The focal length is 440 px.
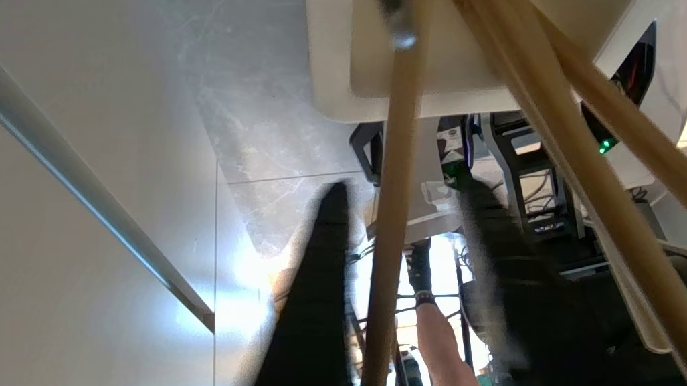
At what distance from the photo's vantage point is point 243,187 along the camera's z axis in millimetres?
1155

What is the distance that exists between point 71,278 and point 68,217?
1.82 inches

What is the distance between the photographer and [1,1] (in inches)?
11.50

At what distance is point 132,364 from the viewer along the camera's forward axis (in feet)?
1.33

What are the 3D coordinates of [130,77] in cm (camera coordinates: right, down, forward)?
(-23.8, -12.9, 50.6)

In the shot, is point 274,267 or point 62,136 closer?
point 62,136

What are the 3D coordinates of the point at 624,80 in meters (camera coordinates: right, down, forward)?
(0.438, -0.175, 0.661)

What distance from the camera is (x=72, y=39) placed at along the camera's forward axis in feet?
1.23

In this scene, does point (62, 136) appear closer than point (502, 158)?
Yes

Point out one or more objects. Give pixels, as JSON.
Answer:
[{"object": "wooden chopstick", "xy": [393, 233]}, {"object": "box", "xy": [333, 79]}]

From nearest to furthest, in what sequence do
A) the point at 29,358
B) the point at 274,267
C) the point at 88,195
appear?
the point at 29,358, the point at 88,195, the point at 274,267

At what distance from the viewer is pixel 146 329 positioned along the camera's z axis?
451 millimetres

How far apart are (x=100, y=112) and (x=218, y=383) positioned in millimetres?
465

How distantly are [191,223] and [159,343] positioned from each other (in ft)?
0.76

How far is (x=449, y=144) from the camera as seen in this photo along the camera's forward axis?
2.480 ft

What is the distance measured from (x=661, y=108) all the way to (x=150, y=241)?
2.506ft

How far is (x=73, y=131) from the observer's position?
1.193 feet

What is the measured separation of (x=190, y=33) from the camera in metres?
0.74
